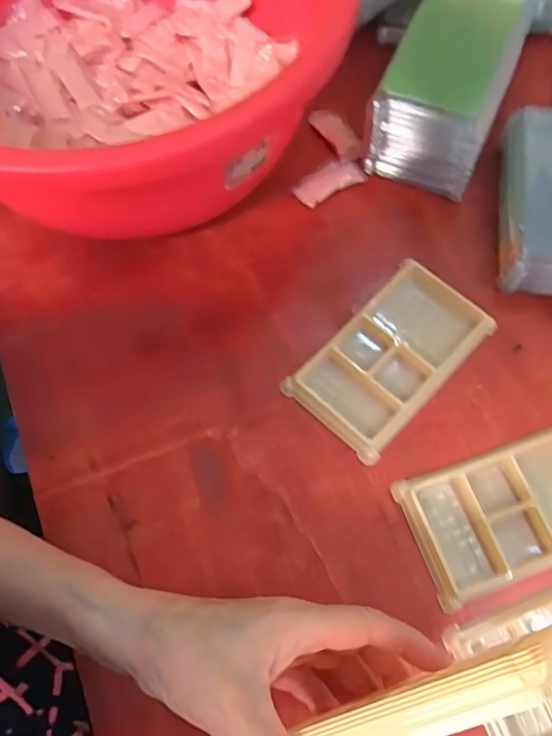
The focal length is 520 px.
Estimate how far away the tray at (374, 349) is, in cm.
35.5
